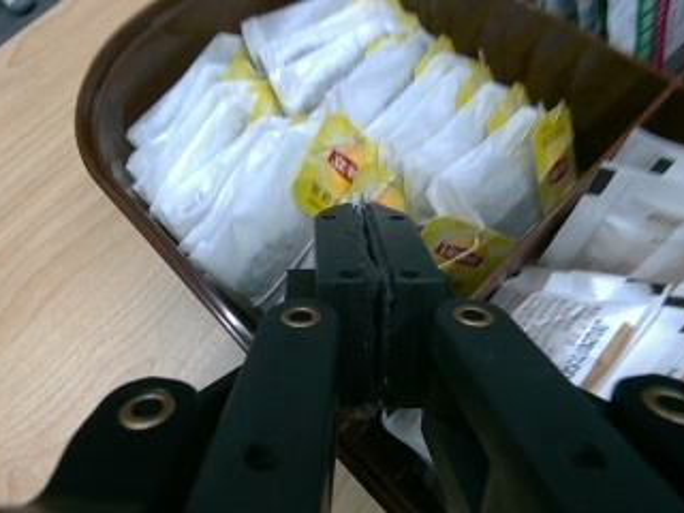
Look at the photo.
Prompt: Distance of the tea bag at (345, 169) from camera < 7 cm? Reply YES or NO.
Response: NO

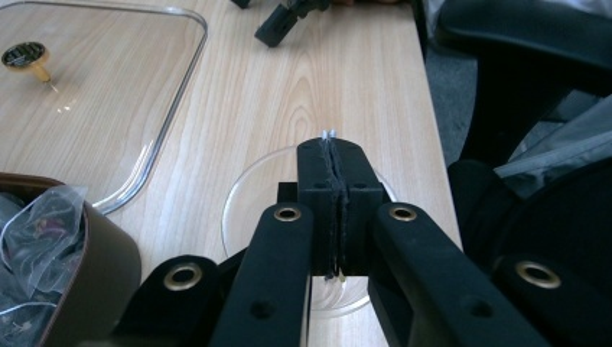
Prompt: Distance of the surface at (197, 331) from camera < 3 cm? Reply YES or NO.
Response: NO

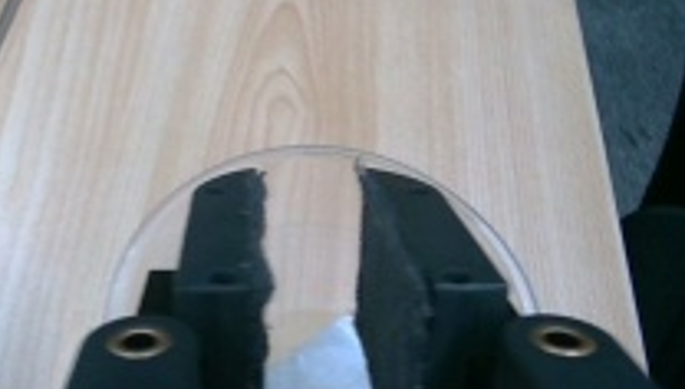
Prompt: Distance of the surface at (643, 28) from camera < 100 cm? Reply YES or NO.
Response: NO

